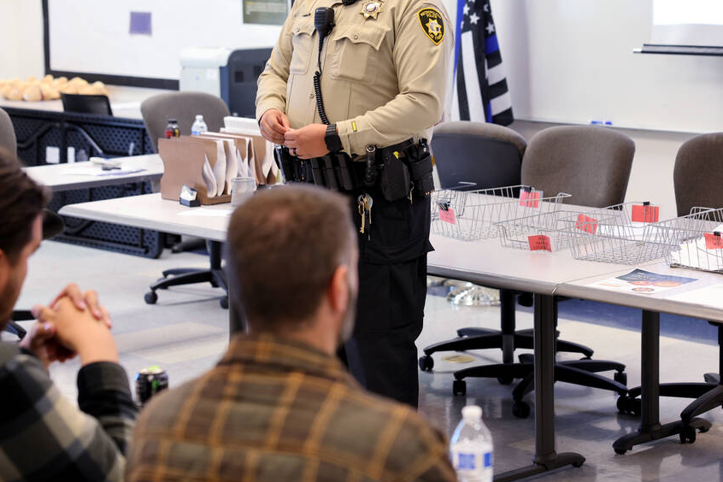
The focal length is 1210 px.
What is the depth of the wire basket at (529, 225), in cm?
377.7
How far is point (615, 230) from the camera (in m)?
3.617
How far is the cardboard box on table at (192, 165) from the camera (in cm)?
439.8
